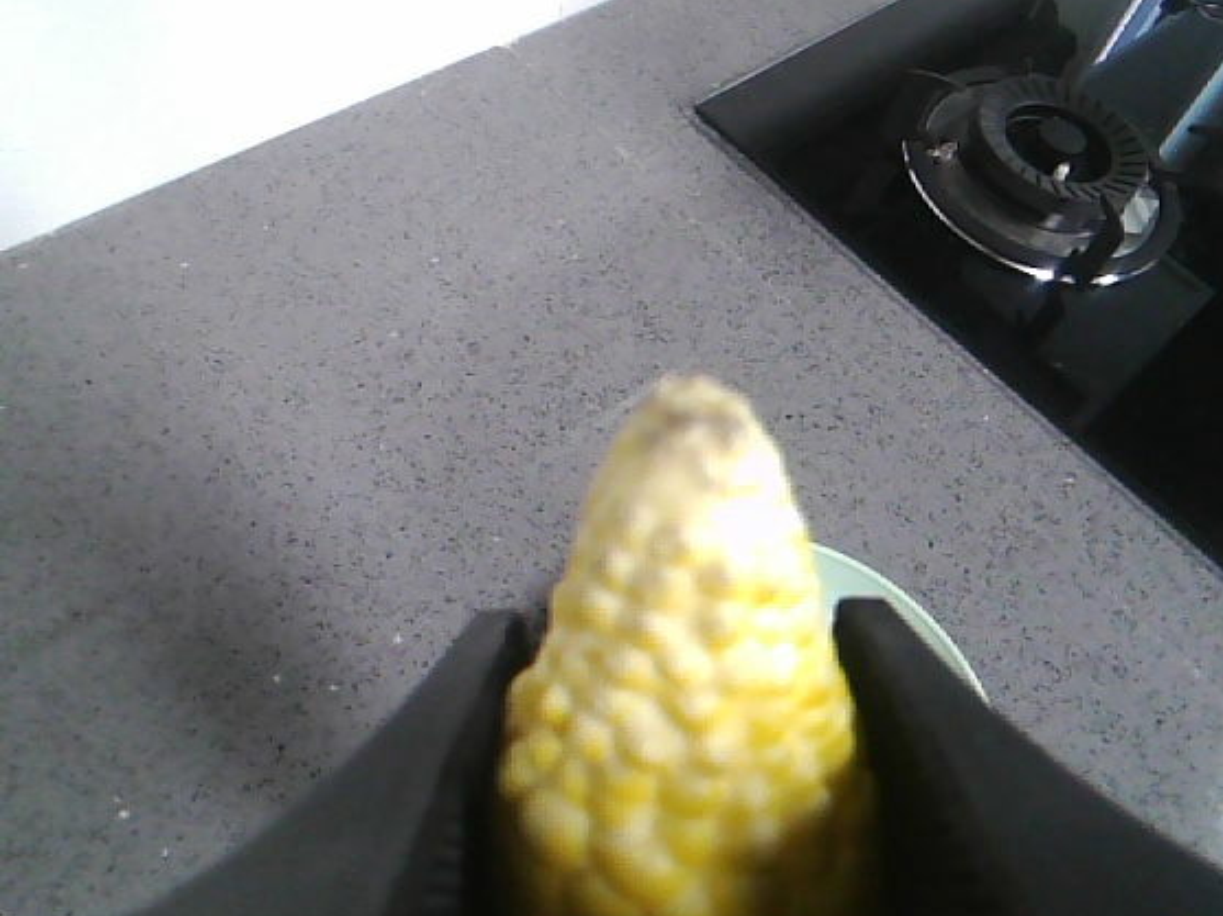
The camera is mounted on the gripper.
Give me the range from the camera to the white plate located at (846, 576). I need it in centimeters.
46.1 cm

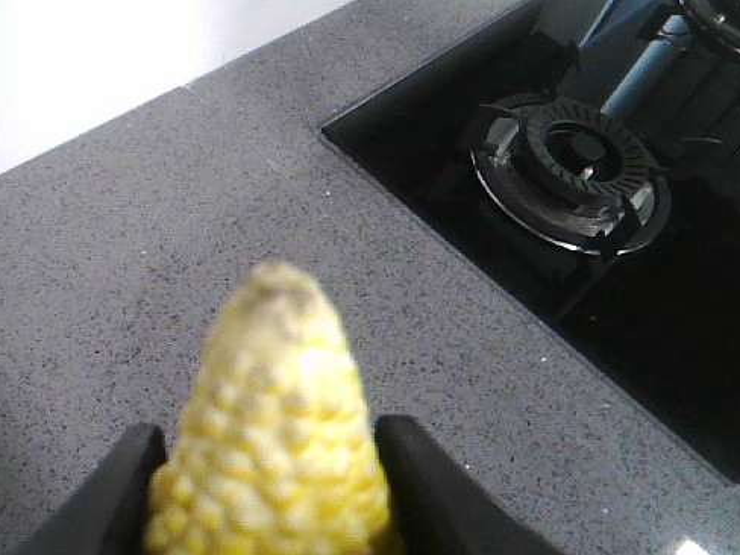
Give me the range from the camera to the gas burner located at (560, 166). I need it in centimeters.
60.0 cm

